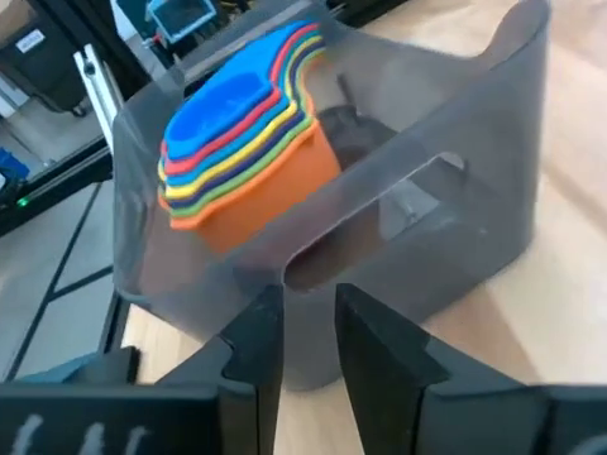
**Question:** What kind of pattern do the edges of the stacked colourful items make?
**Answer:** Wavy, rainbow-like stripes

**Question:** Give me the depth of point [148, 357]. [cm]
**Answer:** 20.7 centimeters

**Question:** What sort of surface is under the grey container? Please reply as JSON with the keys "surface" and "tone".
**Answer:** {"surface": "wood-look tabletop", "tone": "light"}

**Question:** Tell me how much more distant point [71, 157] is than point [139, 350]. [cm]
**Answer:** 23.4 centimeters

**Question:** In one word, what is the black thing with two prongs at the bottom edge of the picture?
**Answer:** Gripper

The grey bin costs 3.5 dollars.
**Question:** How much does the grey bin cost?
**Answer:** 3.5 dollars

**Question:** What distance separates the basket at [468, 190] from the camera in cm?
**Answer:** 12.1 centimeters

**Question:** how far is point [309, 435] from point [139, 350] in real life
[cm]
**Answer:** 11.5 centimeters

